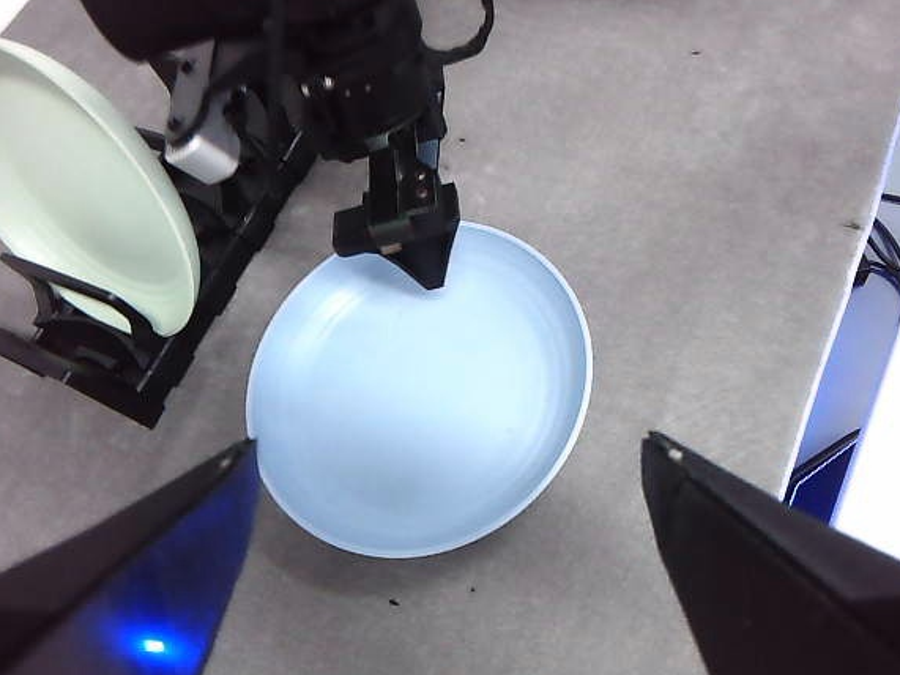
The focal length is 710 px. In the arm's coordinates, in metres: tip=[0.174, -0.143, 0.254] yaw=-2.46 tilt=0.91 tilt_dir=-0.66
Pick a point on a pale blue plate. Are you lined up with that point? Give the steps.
Pale blue plate: at (426, 391)
Where the gripper would land if lowered straight down: (602, 623)
Offset right in the picture ≈ -0.086 m
Offset up in the picture ≈ 0.125 m
Picture right, in the arm's axes = (cos(yaw), sin(yaw)) = (cos(-2.46), sin(-2.46)) = (-0.777, -0.630)
Picture up, in the arm's axes = (-sin(yaw), cos(yaw)) = (0.630, -0.777)
Move = offset right × picture right + offset up × picture up = -0.086 × (-0.777, -0.630) + 0.125 × (0.630, -0.777) = (0.146, -0.043) m
Target = tip + move = (0.174, -0.143) + (0.146, -0.043) = (0.320, -0.186) m
Length of the move = √(0.146² + (-0.043)²) = 0.152 m
Lined up (within 0.02 m)? 0.152 ≥ 0.02, so no
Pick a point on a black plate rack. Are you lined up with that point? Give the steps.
Black plate rack: at (93, 379)
Where the gripper would land if lowered straight down: (602, 623)
Offset right in the picture ≈ -0.265 m
Offset up in the picture ≈ 0.131 m
Picture right, in the arm's axes = (cos(yaw), sin(yaw)) = (cos(-2.46), sin(-2.46)) = (-0.777, -0.630)
Picture up, in the arm's axes = (-sin(yaw), cos(yaw)) = (0.630, -0.777)
Move = offset right × picture right + offset up × picture up = -0.265 × (-0.777, -0.630) + 0.131 × (0.630, -0.777) = (0.288, 0.065) m
Target = tip + move = (0.174, -0.143) + (0.288, 0.065) = (0.462, -0.078) m
Length of the move = √(0.288² + 0.065²) = 0.295 m
Lined up (within 0.02 m)? 0.295 ≥ 0.02, so no
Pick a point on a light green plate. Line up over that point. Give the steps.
Light green plate: at (63, 172)
Where the gripper would land if lowered straight down: (602, 623)
Offset right in the picture ≈ -0.287 m
Offset up in the picture ≈ 0.255 m
Picture right, in the arm's axes = (cos(yaw), sin(yaw)) = (cos(-2.46), sin(-2.46)) = (-0.777, -0.630)
Picture up, in the arm's axes = (-sin(yaw), cos(yaw)) = (0.630, -0.777)
Move = offset right × picture right + offset up × picture up = -0.287 × (-0.777, -0.630) + 0.255 × (0.630, -0.777) = (0.384, -0.017) m
Target = tip + move = (0.174, -0.143) + (0.384, -0.017) = (0.558, -0.160) m
Length of the move = √(0.384² + (-0.017)²) = 0.384 m
Lined up before the move (within 0.02 m)? 0.384 ≥ 0.02, so no
